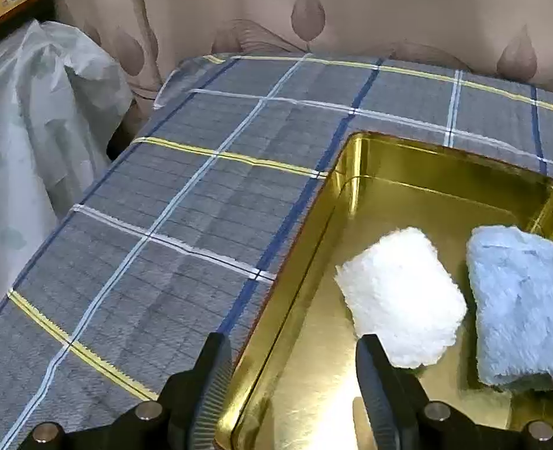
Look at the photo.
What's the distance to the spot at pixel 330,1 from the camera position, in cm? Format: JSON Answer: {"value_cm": 41.1}
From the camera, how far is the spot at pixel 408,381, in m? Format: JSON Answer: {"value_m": 0.086}
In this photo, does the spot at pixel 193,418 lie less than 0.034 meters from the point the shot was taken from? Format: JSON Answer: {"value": false}
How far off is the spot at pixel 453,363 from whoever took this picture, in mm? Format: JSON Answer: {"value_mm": 186}
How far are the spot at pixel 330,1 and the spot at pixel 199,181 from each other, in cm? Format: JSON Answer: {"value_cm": 30.9}
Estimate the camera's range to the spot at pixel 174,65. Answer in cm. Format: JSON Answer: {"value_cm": 50.3}
